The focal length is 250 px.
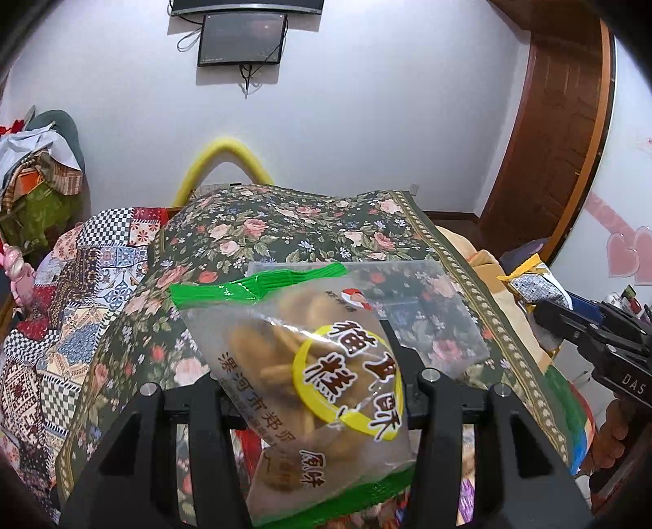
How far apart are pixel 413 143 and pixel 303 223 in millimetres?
1318

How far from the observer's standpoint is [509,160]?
5.142 feet

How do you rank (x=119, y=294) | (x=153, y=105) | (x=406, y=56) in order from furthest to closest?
1. (x=406, y=56)
2. (x=153, y=105)
3. (x=119, y=294)

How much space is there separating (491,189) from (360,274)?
2.17 m

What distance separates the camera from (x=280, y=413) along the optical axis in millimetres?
63

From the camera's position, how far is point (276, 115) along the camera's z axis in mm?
1112

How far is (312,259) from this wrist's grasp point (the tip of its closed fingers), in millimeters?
271

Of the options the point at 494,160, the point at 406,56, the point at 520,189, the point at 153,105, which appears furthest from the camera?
the point at 494,160

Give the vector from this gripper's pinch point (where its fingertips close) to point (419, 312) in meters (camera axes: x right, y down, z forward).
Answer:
(0.139, 0.039, 0.224)

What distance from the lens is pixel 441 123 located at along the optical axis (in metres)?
1.39

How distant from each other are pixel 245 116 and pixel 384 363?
52.21 inches

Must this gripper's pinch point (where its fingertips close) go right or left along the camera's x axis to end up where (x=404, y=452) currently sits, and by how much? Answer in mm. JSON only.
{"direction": "right", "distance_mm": 25}

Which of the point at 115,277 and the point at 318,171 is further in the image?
the point at 318,171

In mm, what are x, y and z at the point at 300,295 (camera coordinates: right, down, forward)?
(-9, 11, 86)

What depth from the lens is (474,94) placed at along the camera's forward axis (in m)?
1.27

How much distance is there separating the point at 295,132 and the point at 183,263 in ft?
3.58

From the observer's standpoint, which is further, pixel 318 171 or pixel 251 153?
pixel 318 171

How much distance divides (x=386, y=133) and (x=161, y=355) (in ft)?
5.07

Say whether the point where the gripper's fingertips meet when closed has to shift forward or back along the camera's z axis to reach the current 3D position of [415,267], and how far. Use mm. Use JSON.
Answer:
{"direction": "forward", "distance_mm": 202}

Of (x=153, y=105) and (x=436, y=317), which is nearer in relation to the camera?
(x=436, y=317)

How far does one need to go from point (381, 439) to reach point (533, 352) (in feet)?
1.36

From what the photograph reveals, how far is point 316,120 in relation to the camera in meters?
1.19

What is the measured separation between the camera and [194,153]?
42.76 inches

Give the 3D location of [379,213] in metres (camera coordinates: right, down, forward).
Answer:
(0.126, -0.117, 0.578)

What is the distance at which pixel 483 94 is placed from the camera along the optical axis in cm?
127.4

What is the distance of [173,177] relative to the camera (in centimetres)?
111.6

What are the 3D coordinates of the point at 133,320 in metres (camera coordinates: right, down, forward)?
(-0.271, 0.080, 0.269)
